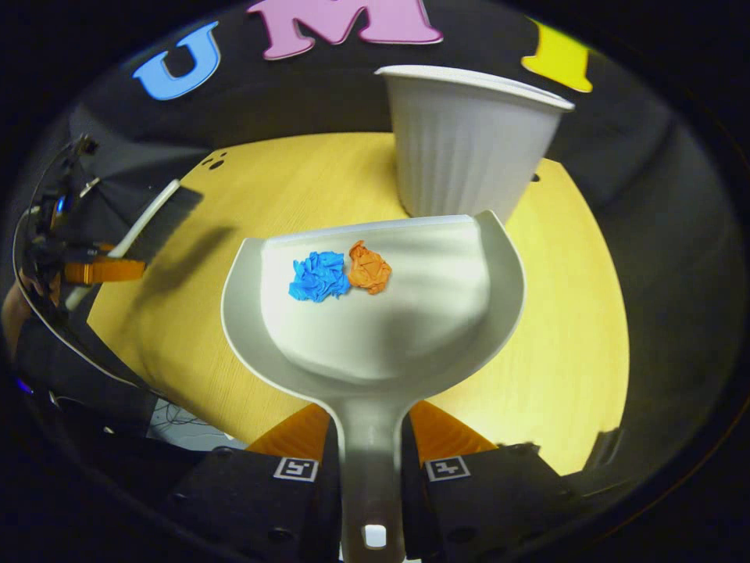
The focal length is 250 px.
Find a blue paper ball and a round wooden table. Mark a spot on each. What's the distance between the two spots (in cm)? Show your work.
Blue paper ball: at (319, 276), depth ≈ 17.8 cm
Round wooden table: at (571, 313), depth ≈ 18.5 cm
Difference across the image ≈ 23.8 cm
Depth difference = 18.5 - 17.8 = 0.7 cm
Distance = √(difference across the image² + depth difference²) = √(23.8² + 0.7²) = 23.8 cm
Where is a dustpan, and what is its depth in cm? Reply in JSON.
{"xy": [376, 344], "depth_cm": 15.5}
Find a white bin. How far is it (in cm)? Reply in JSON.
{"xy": [469, 148], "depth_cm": 13.8}
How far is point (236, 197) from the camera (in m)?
0.335
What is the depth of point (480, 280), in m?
0.159
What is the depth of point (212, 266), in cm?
26.6
